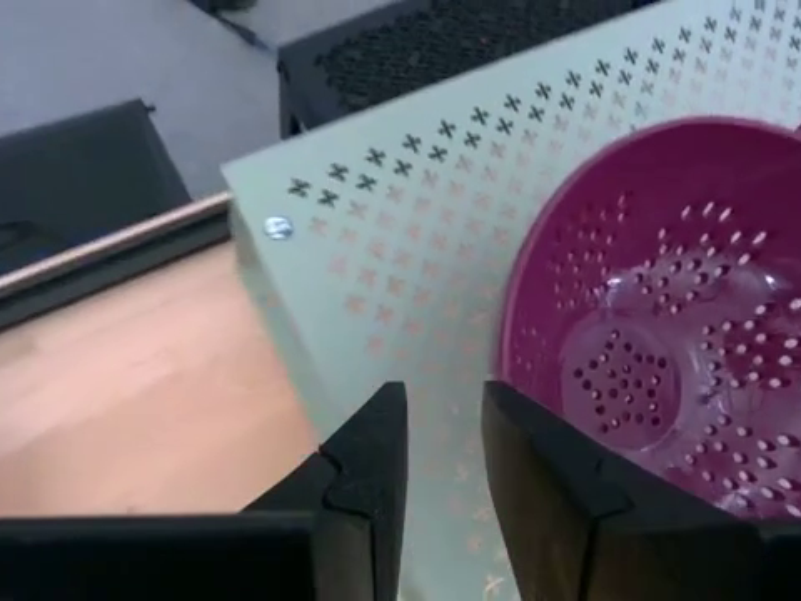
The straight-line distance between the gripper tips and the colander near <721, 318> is 147 millimeters.
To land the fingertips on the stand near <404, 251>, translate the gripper 6 millimeters left, 6 millimeters up and 97 millimeters forward.
